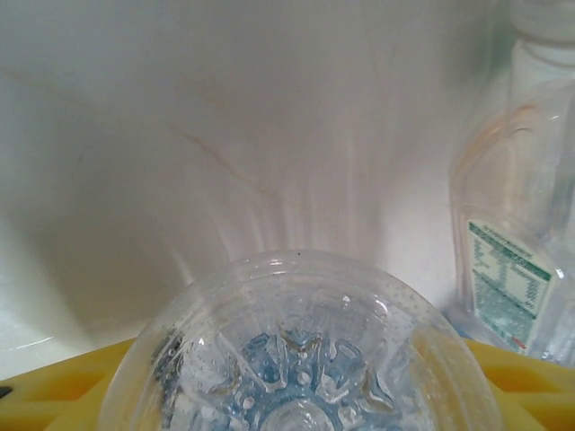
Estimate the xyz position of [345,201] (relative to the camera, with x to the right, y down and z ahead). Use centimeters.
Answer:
(1.7, -0.4, 10.8)

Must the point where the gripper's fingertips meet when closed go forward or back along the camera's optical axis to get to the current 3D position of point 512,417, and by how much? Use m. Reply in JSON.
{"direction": "back", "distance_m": 0.041}

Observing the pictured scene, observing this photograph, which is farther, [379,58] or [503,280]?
[503,280]

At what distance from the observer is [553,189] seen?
0.561ft

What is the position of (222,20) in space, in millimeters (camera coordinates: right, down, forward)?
(-12, -36, 65)

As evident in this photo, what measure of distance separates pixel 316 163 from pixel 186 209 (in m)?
0.036

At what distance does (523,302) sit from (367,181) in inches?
2.91

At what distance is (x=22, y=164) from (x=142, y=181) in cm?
2.0

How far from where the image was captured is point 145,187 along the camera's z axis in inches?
2.94

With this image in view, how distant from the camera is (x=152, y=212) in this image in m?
0.078

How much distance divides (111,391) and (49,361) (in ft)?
0.126

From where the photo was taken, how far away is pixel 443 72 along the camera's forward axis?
9.9 centimetres

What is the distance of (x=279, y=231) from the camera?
101 millimetres

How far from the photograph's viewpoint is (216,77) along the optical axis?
7.0cm

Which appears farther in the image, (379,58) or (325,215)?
(325,215)

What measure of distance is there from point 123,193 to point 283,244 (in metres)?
0.047

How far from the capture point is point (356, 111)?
9.2cm

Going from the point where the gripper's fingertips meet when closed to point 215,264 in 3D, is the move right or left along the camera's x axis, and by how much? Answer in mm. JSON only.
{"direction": "left", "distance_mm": 21}

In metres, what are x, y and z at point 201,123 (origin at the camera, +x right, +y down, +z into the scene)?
(-0.018, -0.019, 0.073)

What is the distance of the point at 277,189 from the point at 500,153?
0.095 m

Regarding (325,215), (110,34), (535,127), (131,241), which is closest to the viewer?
(110,34)

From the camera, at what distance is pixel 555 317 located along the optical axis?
0.518 feet

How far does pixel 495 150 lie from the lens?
13.1 cm

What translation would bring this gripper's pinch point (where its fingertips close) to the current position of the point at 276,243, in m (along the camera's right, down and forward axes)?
(-0.005, -0.027, 0.009)

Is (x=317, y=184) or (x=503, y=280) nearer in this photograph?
(x=317, y=184)

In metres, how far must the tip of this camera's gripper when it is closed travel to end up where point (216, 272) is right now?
0.029

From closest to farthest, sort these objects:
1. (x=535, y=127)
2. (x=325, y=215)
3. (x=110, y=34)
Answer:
(x=110, y=34)
(x=325, y=215)
(x=535, y=127)
